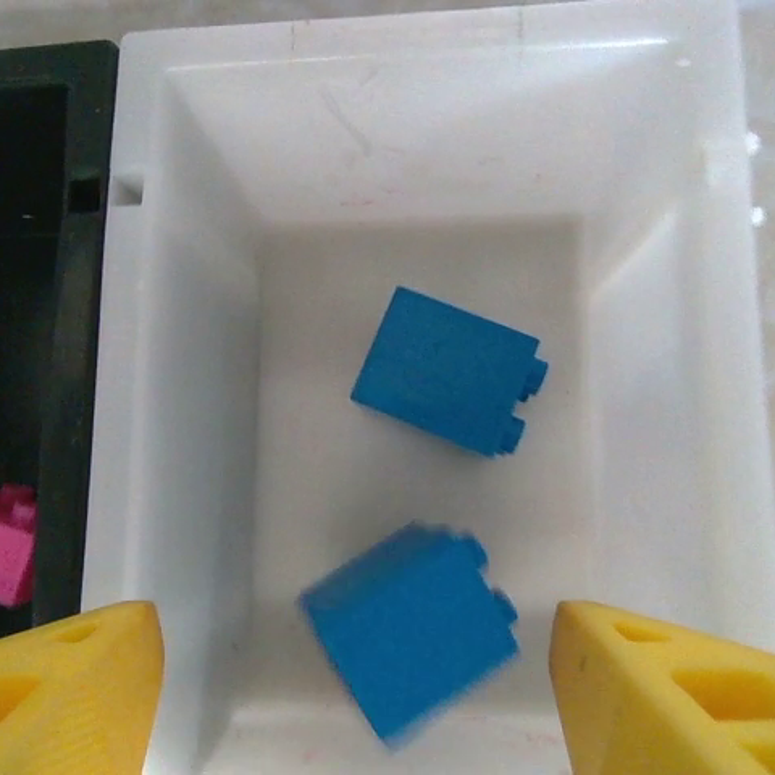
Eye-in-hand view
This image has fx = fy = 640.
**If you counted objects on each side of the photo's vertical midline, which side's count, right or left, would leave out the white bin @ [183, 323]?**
Right.

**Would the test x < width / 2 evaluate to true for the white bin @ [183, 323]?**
Yes.

